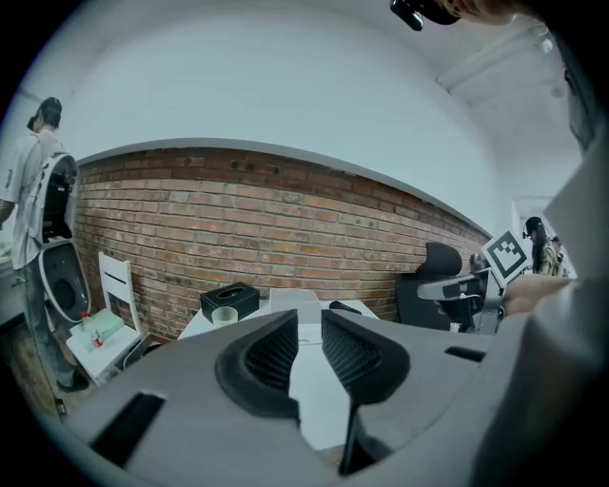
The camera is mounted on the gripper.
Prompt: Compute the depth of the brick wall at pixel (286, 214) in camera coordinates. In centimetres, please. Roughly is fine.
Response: 63 centimeters.

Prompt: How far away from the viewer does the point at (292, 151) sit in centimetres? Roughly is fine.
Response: 50 centimeters.

